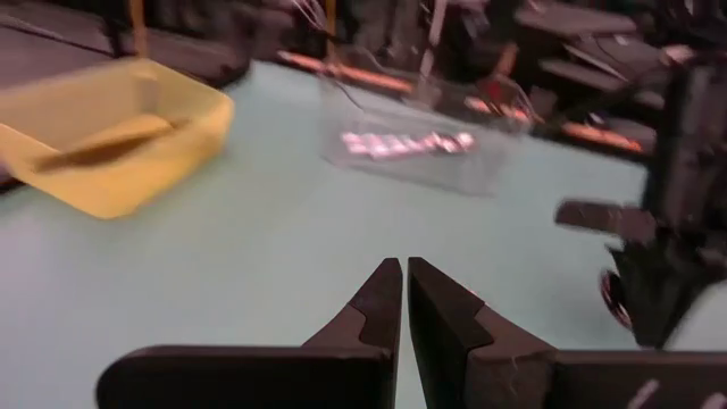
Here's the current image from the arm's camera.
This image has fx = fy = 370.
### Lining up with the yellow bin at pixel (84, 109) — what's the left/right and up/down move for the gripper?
Left 12.1 inches and up 0.9 inches

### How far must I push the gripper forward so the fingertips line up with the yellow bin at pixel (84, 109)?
11.6 inches

